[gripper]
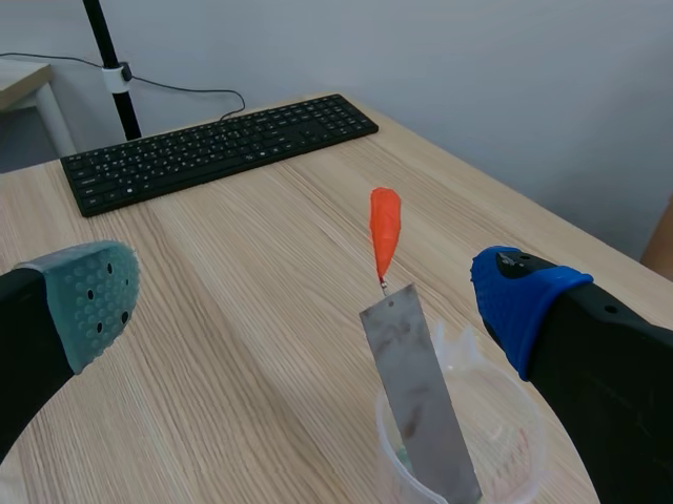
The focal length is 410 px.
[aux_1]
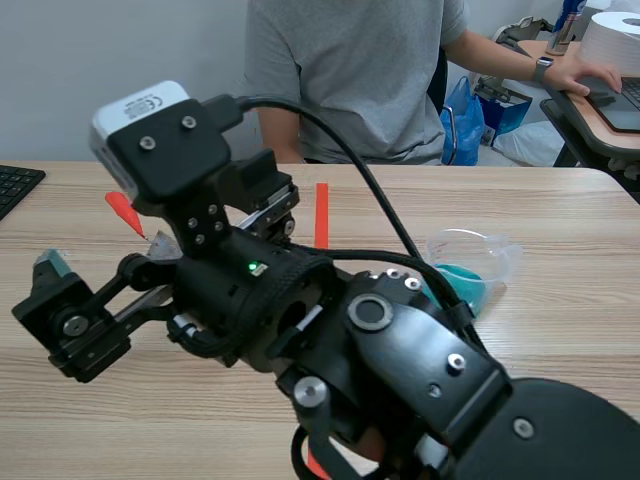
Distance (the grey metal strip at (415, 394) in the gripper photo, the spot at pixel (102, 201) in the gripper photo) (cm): 40.3
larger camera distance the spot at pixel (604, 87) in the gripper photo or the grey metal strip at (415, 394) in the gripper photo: spot at pixel (604, 87) in the gripper photo
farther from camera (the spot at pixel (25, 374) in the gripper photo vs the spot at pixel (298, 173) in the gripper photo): spot at pixel (298, 173) in the gripper photo
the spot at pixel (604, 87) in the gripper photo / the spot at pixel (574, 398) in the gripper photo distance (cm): 79.8
